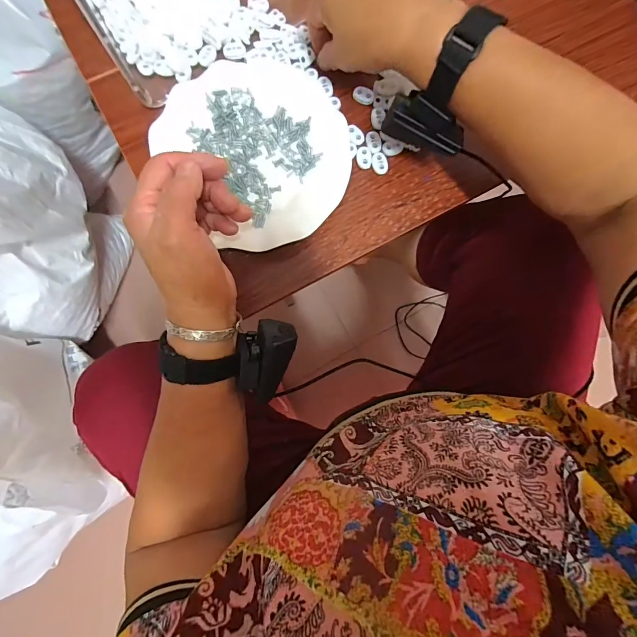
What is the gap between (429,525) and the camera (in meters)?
0.203

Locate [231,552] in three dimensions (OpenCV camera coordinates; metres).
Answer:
(-0.064, 0.171, 0.258)

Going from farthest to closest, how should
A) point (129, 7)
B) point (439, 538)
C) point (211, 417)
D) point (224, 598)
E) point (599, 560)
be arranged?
point (129, 7) > point (211, 417) > point (224, 598) > point (439, 538) > point (599, 560)

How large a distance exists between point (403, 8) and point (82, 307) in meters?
0.682

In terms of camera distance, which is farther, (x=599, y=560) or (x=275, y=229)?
(x=275, y=229)

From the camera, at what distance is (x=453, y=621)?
0.166 meters

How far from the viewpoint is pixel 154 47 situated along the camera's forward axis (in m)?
0.339

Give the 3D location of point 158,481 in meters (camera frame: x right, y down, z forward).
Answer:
(-0.127, 0.128, 0.277)

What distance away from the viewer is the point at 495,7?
1.266ft

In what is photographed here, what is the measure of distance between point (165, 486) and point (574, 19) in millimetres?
622

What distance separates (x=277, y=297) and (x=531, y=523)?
255 millimetres

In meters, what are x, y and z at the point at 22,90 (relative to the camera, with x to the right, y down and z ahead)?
(-0.462, -0.356, 0.542)

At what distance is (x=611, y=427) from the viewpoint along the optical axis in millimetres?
181

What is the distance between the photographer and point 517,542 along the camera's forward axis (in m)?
0.172

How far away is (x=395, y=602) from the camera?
0.593 feet

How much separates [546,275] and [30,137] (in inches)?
29.30

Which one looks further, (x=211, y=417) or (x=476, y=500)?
(x=211, y=417)

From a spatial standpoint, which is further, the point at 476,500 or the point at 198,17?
the point at 198,17

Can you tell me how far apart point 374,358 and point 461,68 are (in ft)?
2.281

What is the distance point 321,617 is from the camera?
184mm

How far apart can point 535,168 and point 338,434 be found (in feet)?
0.874

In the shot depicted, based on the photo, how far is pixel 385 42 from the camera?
10.85 inches

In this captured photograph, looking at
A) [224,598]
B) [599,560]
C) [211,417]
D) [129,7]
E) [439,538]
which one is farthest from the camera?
[129,7]
